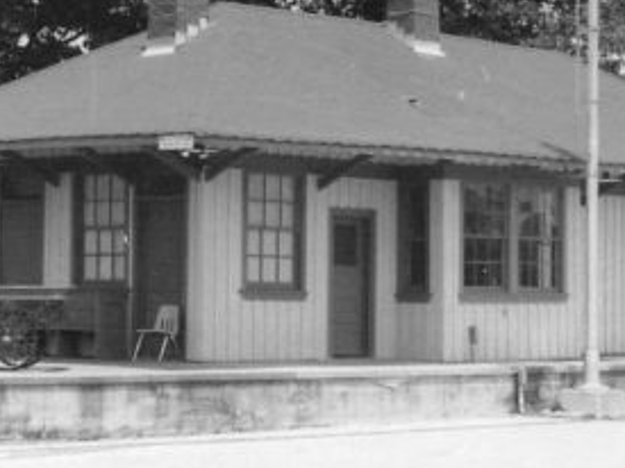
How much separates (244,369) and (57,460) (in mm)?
4744

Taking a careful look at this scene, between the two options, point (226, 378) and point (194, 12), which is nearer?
point (226, 378)

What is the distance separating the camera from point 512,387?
23.7 m

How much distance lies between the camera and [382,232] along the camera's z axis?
26.0 meters

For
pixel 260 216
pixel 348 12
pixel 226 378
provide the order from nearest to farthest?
pixel 226 378 → pixel 260 216 → pixel 348 12

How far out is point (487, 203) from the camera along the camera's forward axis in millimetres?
26514

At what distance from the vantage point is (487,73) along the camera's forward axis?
1222 inches

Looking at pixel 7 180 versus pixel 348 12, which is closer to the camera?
pixel 7 180

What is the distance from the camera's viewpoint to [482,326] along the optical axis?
26316 mm

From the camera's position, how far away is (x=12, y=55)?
41.1 meters

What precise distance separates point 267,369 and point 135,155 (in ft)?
12.3

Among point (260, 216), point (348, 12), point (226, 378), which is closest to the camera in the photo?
point (226, 378)

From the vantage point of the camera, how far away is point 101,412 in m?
19.3

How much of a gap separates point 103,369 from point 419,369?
375 centimetres

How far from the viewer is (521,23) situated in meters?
44.0

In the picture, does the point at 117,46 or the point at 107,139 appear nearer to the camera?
the point at 107,139

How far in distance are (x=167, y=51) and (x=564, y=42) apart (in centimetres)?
1894

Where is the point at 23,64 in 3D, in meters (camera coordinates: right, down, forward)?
(-6.20, -3.63, 41.23)

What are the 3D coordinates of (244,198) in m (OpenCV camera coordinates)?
(-0.85, -0.44, 24.04)

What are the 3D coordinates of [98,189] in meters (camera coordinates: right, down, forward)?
(-2.76, -0.57, 24.90)

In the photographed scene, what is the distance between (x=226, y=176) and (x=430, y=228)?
3.42 meters

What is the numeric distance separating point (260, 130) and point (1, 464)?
695 centimetres

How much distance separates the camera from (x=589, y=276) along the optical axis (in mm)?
23161
